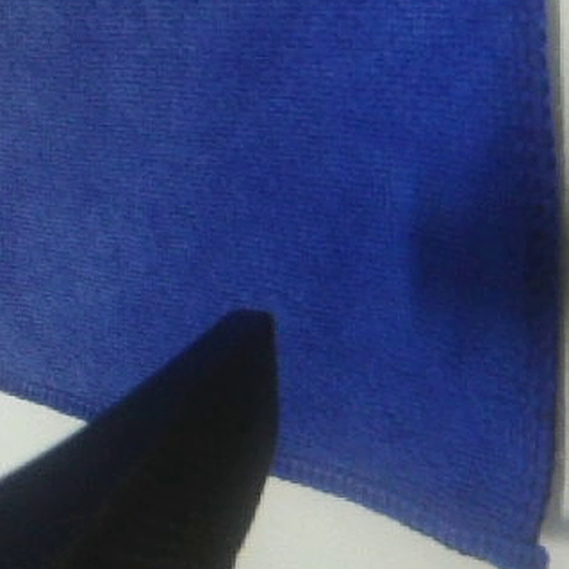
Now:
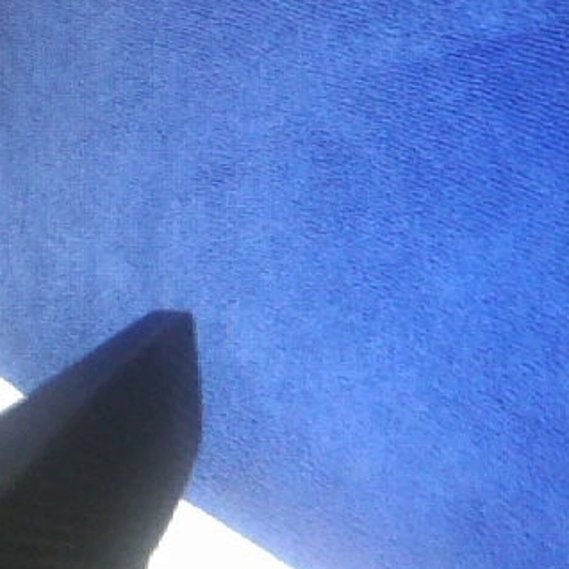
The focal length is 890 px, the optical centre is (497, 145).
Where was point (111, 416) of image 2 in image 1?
on the gripper
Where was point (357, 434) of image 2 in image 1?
out of view
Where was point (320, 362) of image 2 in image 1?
out of view
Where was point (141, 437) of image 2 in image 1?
on the gripper
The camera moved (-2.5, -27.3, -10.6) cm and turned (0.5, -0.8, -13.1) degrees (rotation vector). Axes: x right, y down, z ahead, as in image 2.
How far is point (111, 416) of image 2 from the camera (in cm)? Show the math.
Same point in image 1: it moves with the camera, so can't triangulate
Depth ≈ 9.4 cm
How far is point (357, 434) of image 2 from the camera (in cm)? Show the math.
Same point in image 1: out of view, so can't triangulate
Depth ≈ 22.4 cm
